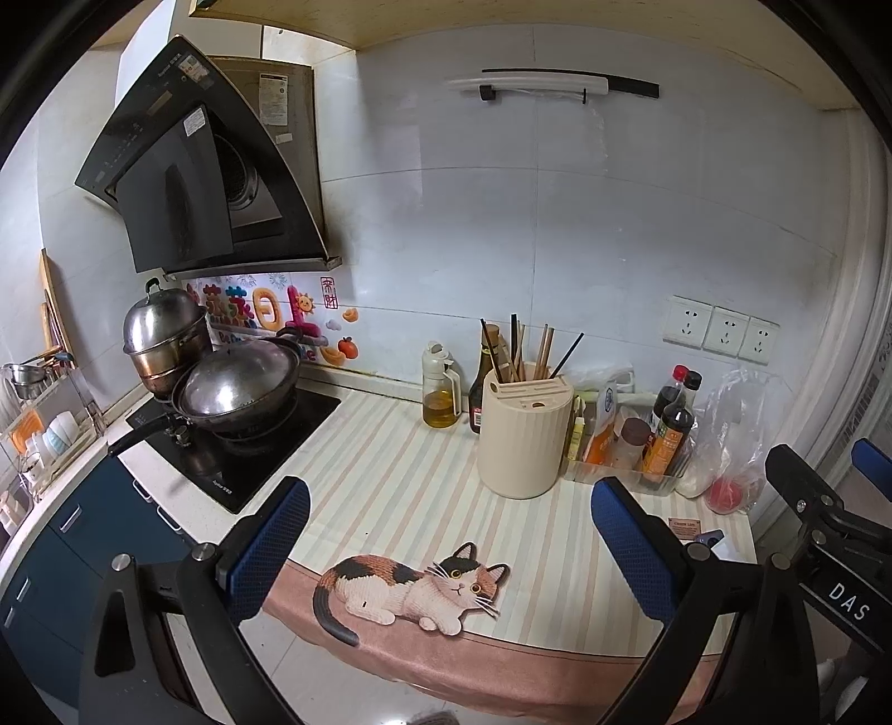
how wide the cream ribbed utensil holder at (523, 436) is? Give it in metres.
0.137 metres

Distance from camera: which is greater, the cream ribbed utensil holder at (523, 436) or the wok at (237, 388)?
the wok

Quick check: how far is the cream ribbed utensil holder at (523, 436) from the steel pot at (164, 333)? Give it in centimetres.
91.0 centimetres

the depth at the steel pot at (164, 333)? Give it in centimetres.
67.0 centimetres

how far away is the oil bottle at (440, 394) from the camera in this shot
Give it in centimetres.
68.8 centimetres

